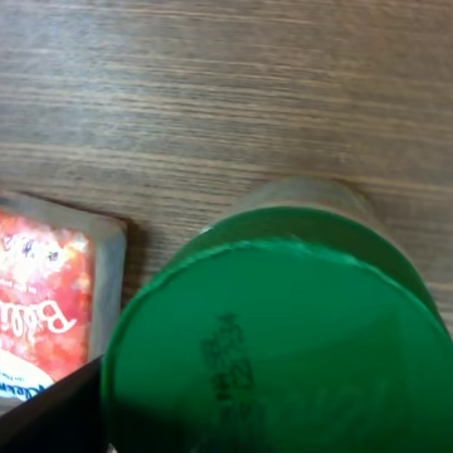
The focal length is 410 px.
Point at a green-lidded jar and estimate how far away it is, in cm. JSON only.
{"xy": [281, 354], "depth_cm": 6.8}
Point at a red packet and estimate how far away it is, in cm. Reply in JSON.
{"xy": [40, 251], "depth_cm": 13.0}
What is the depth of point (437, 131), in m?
0.136
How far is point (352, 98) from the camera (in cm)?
13.7
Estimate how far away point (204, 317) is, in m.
0.068
